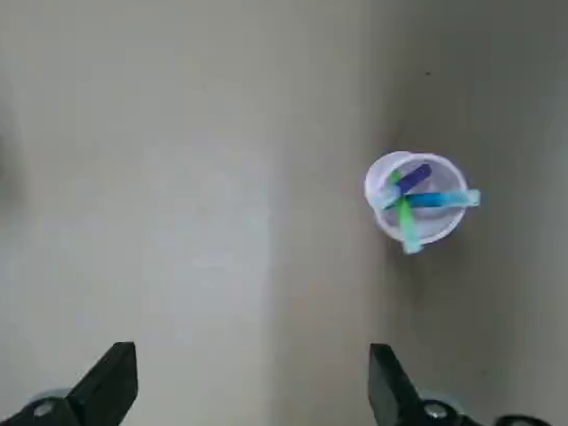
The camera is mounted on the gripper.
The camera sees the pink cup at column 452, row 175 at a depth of 40 centimetres.
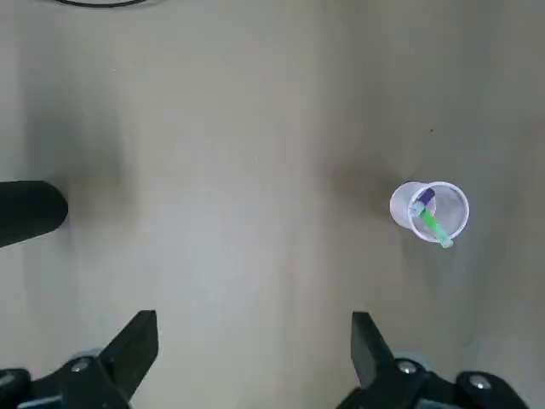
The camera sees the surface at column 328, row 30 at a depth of 55 centimetres.
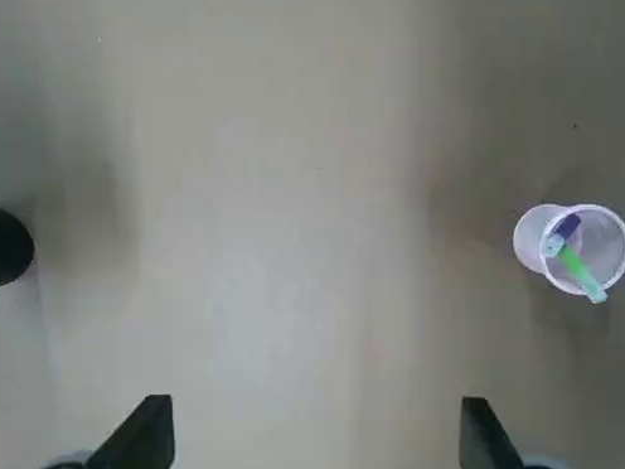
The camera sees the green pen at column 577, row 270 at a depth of 47 centimetres.
